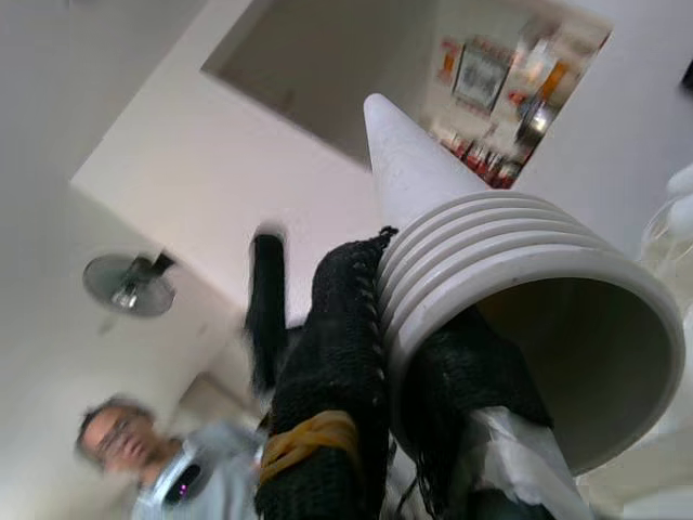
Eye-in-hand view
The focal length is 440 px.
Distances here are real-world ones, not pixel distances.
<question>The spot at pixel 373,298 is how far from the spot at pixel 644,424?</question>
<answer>approx. 5.1 centimetres</answer>
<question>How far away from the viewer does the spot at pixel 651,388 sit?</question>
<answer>approx. 7.3 centimetres</answer>
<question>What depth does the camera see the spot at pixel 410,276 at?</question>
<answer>approx. 7.0 centimetres</answer>
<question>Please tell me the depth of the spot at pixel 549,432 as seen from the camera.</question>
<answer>approx. 6.9 centimetres</answer>
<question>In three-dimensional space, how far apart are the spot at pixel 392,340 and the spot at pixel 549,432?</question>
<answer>approx. 2.9 centimetres</answer>
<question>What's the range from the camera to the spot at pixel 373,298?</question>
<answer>approx. 7.2 centimetres</answer>
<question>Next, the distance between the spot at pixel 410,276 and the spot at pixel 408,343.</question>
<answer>approx. 1.2 centimetres</answer>
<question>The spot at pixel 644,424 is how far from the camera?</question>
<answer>approx. 7.4 centimetres</answer>
